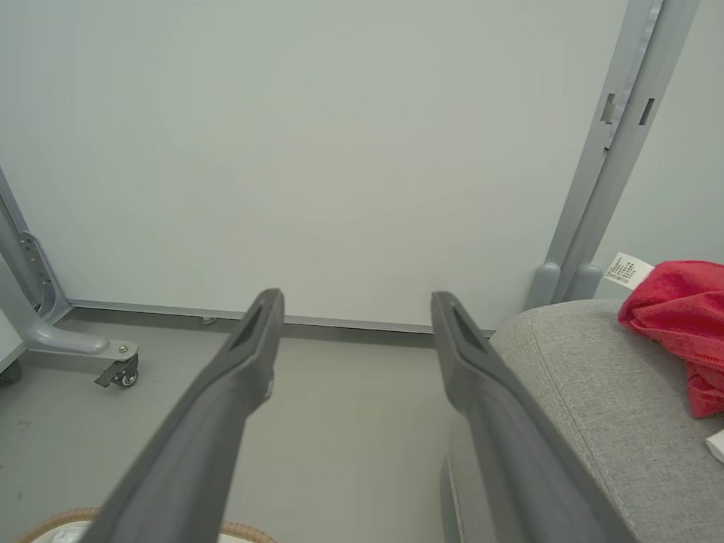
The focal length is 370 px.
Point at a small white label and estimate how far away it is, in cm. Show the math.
Position in the image: (630, 270)
Opposite edges: (611, 264), (645, 279)
Span in pixels = √((645 - 611)² + (279 - 264)²) = 37 px
Physical span ≈ 3.1 cm
Distance from the camera = focal length · physical span / span in pixels = 370 · 3.1 / 37 = 31.0 cm
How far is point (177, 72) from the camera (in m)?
0.521
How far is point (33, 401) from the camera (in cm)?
66.3
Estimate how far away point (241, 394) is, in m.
0.084
